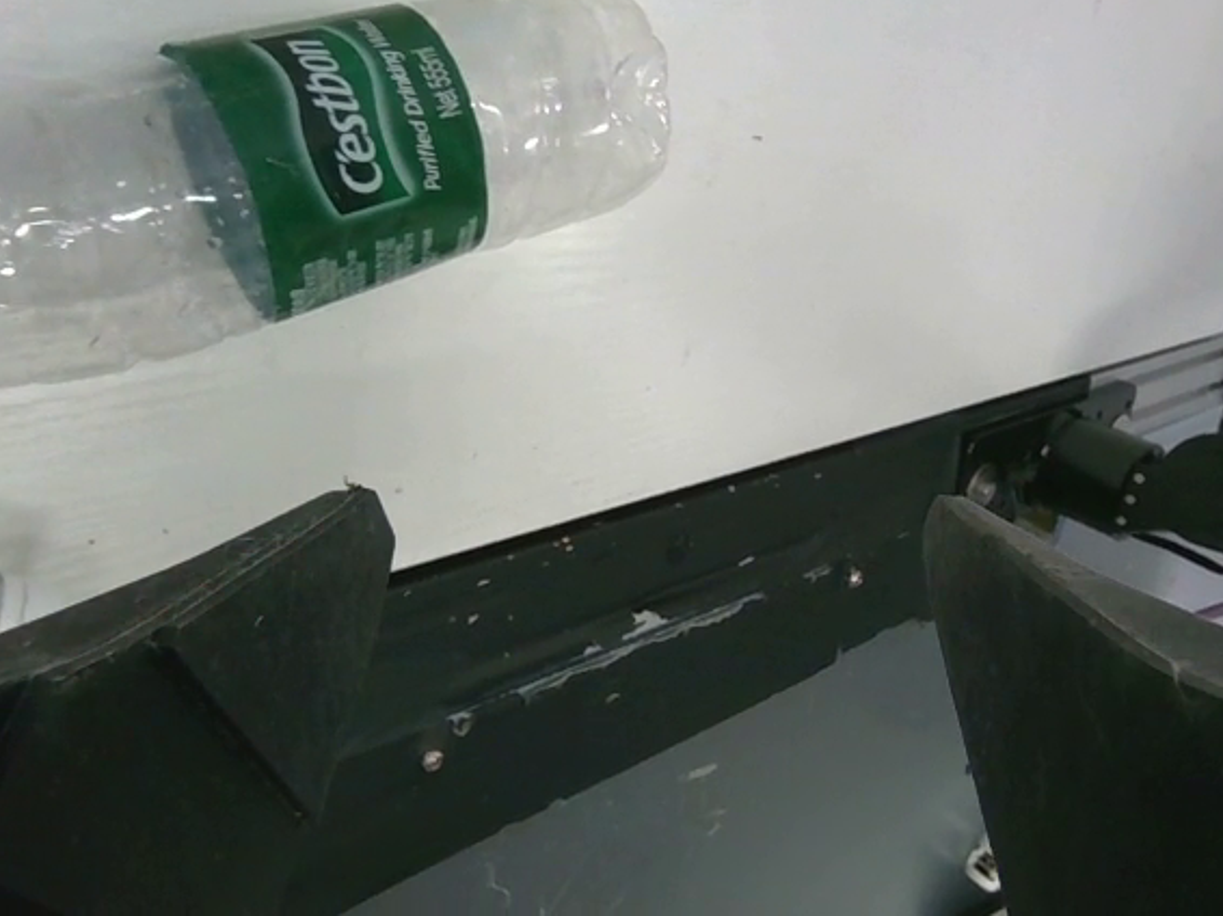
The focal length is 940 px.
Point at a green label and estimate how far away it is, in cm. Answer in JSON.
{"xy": [336, 93], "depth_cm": 20.5}
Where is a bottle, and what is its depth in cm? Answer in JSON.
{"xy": [81, 230], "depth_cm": 18.4}
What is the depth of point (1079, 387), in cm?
60.2
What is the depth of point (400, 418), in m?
0.304
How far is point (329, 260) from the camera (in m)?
0.217
